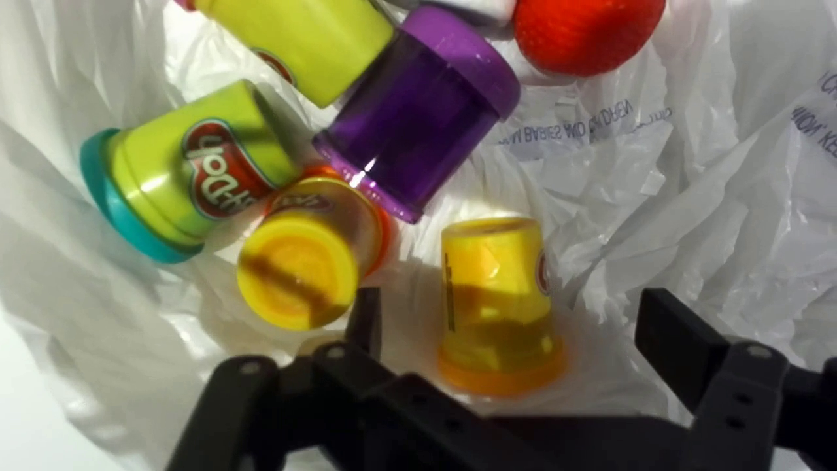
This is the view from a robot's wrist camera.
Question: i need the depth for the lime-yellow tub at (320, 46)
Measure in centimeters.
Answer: Around 13.6 centimeters.

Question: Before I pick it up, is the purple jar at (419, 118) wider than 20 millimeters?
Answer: Yes.

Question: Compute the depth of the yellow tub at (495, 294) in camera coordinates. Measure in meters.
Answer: Around 0.171 meters.

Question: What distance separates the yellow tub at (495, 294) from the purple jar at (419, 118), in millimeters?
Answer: Around 69 millimeters.

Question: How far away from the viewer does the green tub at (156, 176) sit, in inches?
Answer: Around 5.7 inches.

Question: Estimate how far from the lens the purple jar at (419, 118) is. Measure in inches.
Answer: Around 5.5 inches.

